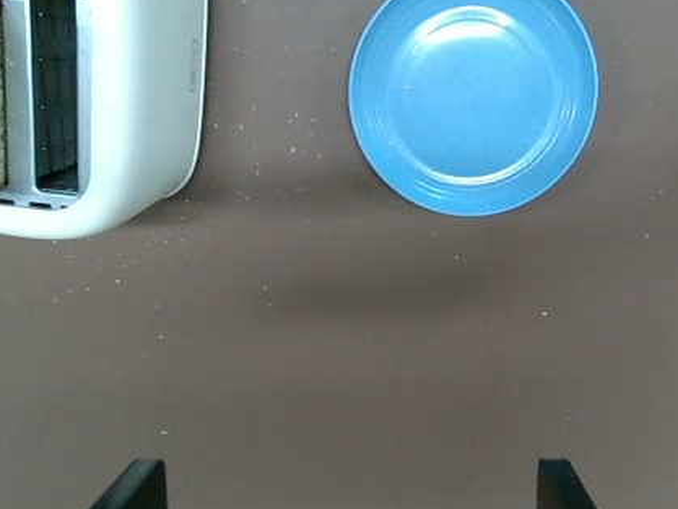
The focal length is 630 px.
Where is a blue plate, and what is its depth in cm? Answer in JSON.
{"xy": [473, 80], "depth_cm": 51.4}
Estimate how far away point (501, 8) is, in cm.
49.4
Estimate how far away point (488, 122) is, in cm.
52.3
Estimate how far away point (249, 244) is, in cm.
55.6
